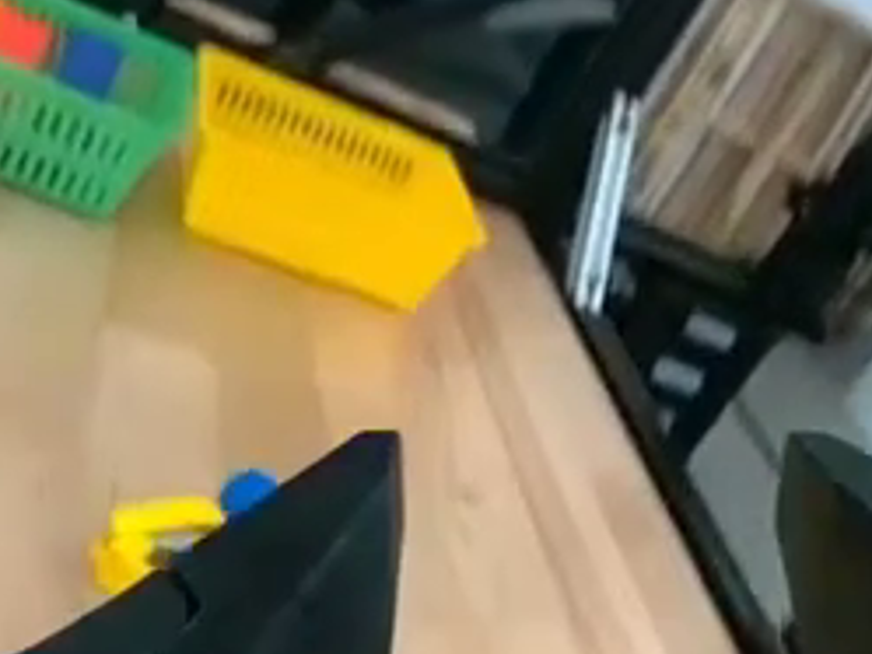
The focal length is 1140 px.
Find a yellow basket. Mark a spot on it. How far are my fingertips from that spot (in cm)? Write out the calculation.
Where the fingertips would meet: at (587, 483), depth ≈ 11.0 cm
Yellow basket: at (327, 190), depth ≈ 53.3 cm
Ahead = object depth - fingertip depth = 53.3 - 11.0 = 42.3 cm
Right of the fingertips ≈ -8.3 cm
Down from the fingertips ≈ -6.3 cm
Straight-line distance = sqrt(ahead^2 + right^2 + down^2) = sqrt(42.3^2 + (-8.3)^2 + (-6.3)^2) = 43.6 cm
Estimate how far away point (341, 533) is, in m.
0.080
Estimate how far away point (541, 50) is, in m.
0.796
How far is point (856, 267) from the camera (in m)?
0.903
